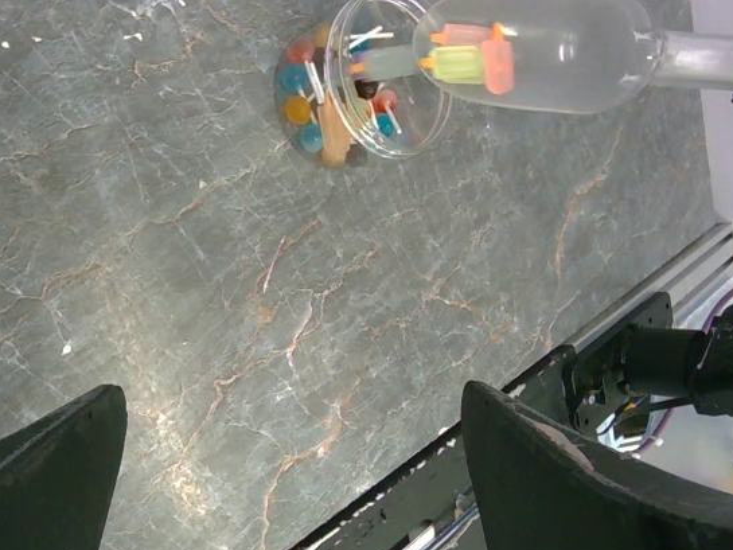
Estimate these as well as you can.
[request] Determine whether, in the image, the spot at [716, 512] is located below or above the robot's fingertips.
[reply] below
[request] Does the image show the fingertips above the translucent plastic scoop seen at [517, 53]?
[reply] no
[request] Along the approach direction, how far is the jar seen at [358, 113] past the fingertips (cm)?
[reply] 21.3 cm
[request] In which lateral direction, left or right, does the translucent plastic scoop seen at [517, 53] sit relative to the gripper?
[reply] right
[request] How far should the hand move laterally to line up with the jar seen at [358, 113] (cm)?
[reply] right: 3.7 cm
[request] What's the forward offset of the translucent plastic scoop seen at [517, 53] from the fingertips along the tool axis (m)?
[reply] 0.197 m
